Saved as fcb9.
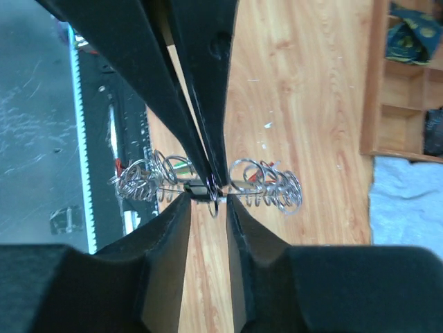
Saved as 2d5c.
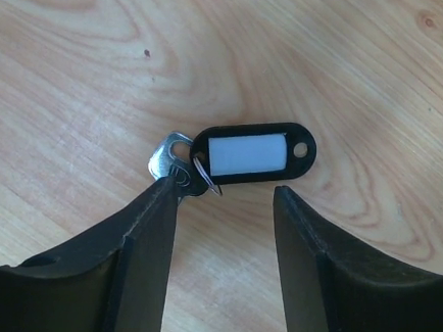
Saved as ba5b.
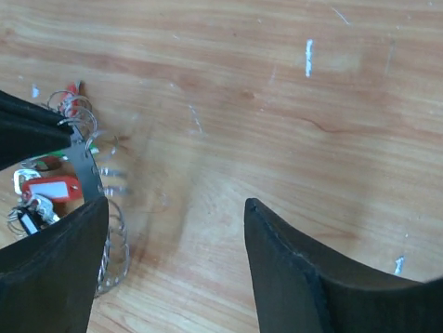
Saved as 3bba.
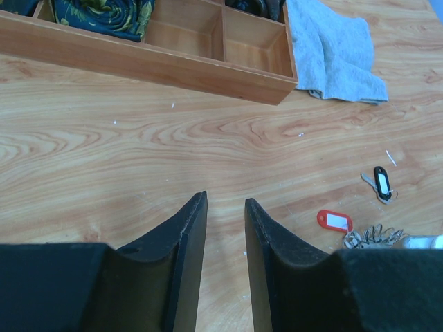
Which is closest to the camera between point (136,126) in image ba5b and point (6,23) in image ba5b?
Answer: point (136,126) in image ba5b
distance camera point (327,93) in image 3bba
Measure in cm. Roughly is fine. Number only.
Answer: 38
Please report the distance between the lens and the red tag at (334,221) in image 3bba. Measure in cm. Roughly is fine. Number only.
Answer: 32
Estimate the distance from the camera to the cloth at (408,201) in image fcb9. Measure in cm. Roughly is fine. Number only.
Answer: 49
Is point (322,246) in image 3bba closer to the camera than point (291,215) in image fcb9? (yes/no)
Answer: yes
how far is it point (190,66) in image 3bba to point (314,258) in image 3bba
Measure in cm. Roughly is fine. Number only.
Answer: 25
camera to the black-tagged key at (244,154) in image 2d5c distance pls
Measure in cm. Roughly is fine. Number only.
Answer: 15
